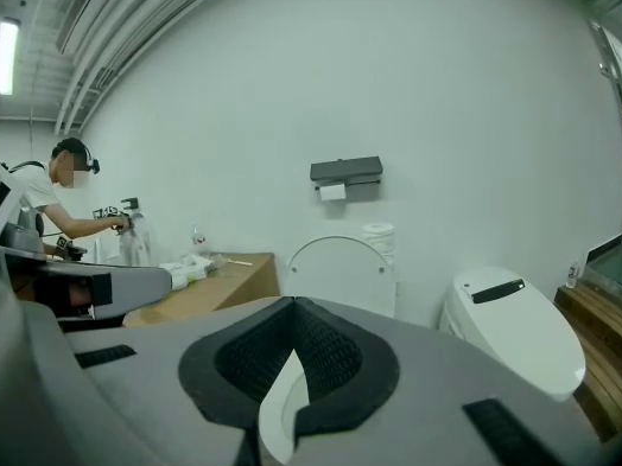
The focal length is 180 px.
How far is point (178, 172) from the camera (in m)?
1.06
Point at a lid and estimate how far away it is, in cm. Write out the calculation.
Pixel: (342, 273)
Edges: (292, 259), (394, 283)
Apparent size = sqrt((394 - 292)**2 + (283 - 259)**2) = 105 px
Actual size ~ 32.5 cm
Distance from the camera = focal length * actual size / apparent size = 180 * 32.5 / 105 = 55.7 cm
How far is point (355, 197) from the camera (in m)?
0.76
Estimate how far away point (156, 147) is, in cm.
110.3
